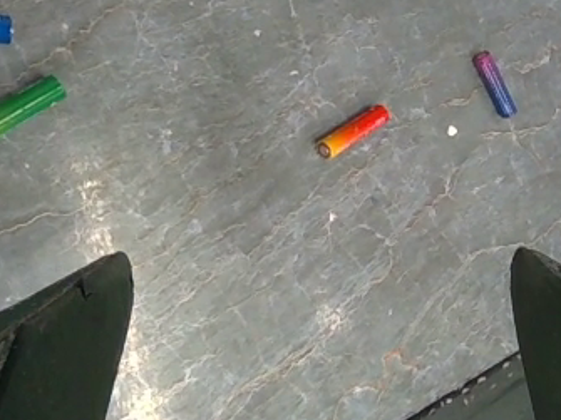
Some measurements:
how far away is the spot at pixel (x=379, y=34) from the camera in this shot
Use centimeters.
I'd say 33.9 cm.

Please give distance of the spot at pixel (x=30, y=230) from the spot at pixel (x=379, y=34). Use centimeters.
The distance is about 19.6 cm.

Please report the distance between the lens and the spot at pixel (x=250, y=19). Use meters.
About 0.298 m.

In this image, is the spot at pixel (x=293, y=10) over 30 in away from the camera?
No.

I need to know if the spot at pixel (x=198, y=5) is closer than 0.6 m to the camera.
Yes.

